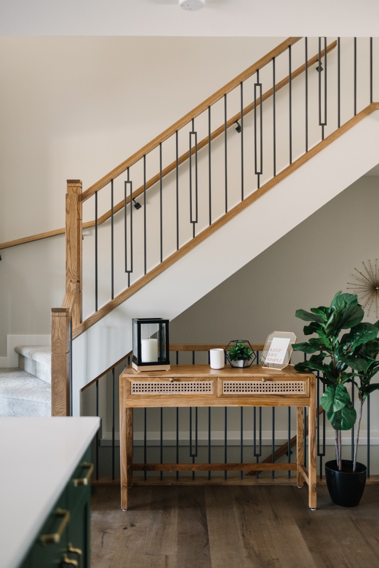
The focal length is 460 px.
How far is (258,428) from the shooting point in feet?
15.0

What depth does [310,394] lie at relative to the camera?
2875mm

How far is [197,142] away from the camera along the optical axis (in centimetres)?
423

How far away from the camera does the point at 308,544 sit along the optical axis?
249cm

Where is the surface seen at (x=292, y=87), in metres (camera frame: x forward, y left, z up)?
(4.26, -0.95, 1.83)

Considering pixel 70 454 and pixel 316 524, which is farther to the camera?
pixel 316 524

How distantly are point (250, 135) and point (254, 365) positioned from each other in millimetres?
2248

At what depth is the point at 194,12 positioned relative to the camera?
2.01 metres

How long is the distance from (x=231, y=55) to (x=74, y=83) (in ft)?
4.89

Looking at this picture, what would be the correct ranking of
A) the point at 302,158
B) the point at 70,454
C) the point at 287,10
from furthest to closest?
the point at 302,158, the point at 287,10, the point at 70,454

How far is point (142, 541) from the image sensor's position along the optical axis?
2520 mm

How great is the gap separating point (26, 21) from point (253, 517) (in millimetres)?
2945

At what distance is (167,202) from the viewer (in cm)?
424

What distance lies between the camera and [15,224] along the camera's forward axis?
13.7 ft

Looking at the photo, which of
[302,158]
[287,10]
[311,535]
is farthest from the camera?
[302,158]

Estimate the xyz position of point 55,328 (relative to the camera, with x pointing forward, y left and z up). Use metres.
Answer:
(2.75, 0.80, -0.26)

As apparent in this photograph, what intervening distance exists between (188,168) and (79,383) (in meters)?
2.23

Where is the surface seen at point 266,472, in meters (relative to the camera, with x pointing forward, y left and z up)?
(4.33, -0.72, -1.78)

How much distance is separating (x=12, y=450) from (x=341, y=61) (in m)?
4.33

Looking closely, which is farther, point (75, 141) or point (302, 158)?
point (75, 141)

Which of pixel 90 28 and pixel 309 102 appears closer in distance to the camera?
pixel 90 28

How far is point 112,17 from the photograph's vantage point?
6.81ft

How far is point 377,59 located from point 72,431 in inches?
168
